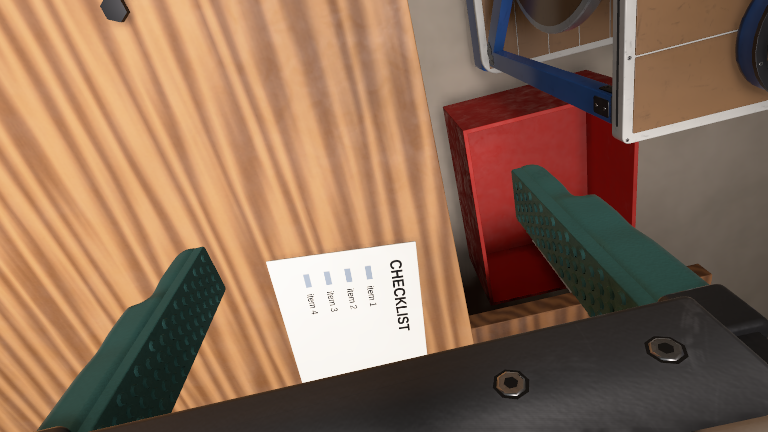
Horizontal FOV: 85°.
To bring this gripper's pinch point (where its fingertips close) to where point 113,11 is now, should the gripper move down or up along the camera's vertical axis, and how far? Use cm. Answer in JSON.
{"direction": "up", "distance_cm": 26.4}

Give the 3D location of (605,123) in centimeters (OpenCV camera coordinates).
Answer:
(69.1, -28.9, 131.2)

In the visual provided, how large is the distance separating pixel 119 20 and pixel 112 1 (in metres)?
0.02

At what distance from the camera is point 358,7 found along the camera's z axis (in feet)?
1.82

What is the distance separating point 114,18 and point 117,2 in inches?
0.80

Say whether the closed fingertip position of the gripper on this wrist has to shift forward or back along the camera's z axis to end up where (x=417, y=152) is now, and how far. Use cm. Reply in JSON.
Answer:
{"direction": "forward", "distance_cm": 49.9}

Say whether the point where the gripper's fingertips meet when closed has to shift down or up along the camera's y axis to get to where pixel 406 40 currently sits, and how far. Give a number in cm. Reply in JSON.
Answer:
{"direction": "up", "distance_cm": 24.7}

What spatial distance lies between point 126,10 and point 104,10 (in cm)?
2.6

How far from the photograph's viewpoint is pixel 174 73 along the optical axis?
22.81 inches

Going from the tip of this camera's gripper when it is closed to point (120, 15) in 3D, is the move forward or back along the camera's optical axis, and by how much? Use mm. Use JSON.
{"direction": "forward", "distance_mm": 383}

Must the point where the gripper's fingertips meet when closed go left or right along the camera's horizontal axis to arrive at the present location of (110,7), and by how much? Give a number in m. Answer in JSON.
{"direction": "left", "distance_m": 0.337}

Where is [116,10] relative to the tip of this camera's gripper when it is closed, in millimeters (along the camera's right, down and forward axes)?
(-330, -266, 380)

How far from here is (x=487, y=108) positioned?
4.135 feet

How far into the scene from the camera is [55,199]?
652 millimetres

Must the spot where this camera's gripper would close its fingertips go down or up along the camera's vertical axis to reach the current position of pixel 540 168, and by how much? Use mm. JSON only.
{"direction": "up", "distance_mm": 21}

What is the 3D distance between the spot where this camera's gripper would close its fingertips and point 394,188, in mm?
528

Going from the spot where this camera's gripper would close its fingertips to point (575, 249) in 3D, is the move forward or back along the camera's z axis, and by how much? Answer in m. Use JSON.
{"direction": "back", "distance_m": 0.048}

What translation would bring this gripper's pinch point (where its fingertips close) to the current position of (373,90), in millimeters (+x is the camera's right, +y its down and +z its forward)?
(-7, -186, 453)

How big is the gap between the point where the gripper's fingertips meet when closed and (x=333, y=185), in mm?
524

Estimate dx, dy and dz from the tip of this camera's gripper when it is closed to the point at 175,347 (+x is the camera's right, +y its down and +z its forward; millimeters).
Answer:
(-51, 32, -33)
